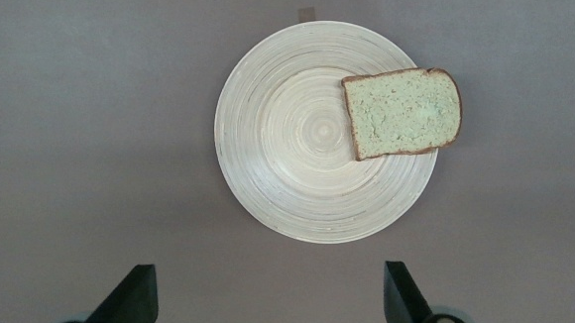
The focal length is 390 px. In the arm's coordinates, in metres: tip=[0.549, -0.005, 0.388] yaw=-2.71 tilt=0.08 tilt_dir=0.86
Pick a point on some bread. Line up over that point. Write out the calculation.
Bread: at (404, 111)
Going straight down, the gripper lands at: (309, 136)
Error right in the picture: about 0.125 m
Error up in the picture: about 0.037 m
Picture right, in the arm's axes = (cos(yaw), sin(yaw)) = (cos(-2.71), sin(-2.71)) = (-0.908, -0.418)
Picture up, in the arm's axes = (-sin(yaw), cos(yaw)) = (0.418, -0.908)
Move = error right * picture right + error up * picture up = 0.125 * (-0.908, -0.418) + 0.037 * (0.418, -0.908) = (-0.098, -0.086) m
Goal = tip + move = (0.549, -0.005) + (-0.098, -0.086) = (0.451, -0.091) m
Distance to move = sqrt((-0.098)^2 + (-0.086)^2) = 0.130 m
Lined up before the move (within 0.02 m)? 0.130 >= 0.02, so no
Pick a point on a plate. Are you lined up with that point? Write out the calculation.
Plate: at (289, 167)
Going straight down, the gripper lands at: (309, 136)
Error right in the picture: about -0.027 m
Error up in the picture: about -0.045 m
Picture right, in the arm's axes = (cos(yaw), sin(yaw)) = (cos(-2.71), sin(-2.71)) = (-0.908, -0.418)
Picture up, in the arm's axes = (-sin(yaw), cos(yaw)) = (0.418, -0.908)
Move = error right * picture right + error up * picture up = -0.027 * (-0.908, -0.418) + (-0.045) * (0.418, -0.908) = (0.006, 0.052) m
Goal = tip + move = (0.549, -0.005) + (0.006, 0.052) = (0.555, 0.047) m
Distance to move = sqrt(0.006^2 + 0.052^2) = 0.052 m
Lined up (within 0.02 m)? 0.052 >= 0.02, so no
